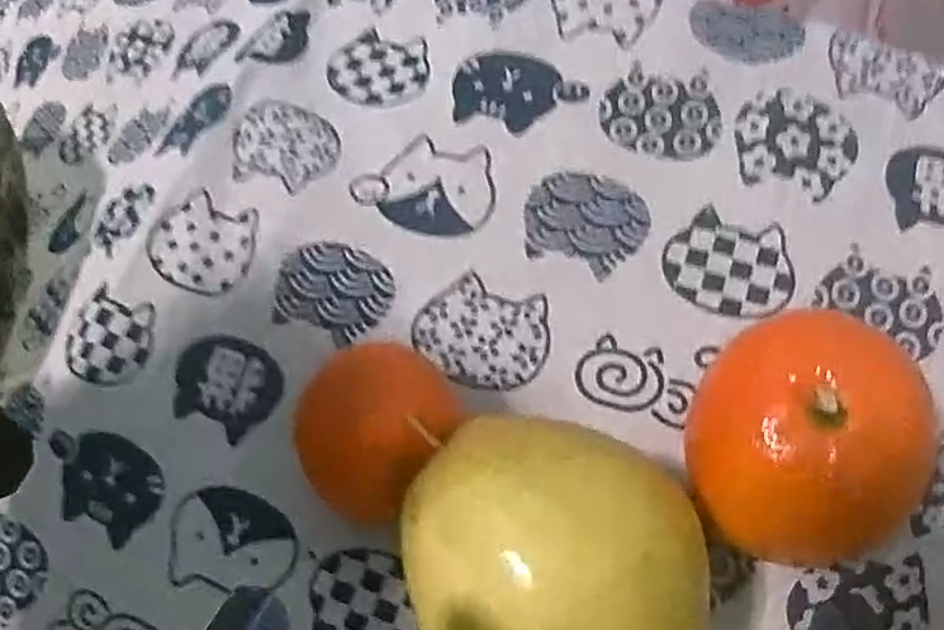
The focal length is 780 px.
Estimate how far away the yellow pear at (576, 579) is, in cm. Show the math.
Real span ≈ 6.5 cm
Edges: (407, 579), (707, 579)
Span in the image = 707 − 407 = 300 px
Distance = focal length × real span / span in the image = 780 × 6.5 / 300 = 16.9 cm
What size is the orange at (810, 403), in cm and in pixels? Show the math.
Real span ≈ 6.1 cm
Edges: (810, 309), (810, 565)
Span in the image = 565 − 309 = 256 px
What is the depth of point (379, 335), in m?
0.243
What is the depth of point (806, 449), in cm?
16.6
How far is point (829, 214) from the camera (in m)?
0.230
